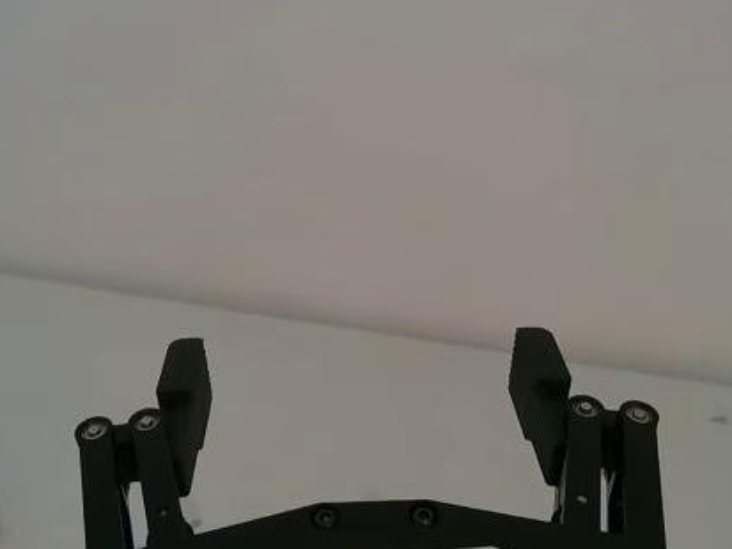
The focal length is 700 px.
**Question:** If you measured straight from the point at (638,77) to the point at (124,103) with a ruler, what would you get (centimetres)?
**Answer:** 27.2 cm

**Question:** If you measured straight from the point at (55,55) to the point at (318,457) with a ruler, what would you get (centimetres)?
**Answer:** 26.4 cm

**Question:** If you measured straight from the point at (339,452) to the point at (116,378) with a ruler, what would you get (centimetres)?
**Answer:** 12.6 cm

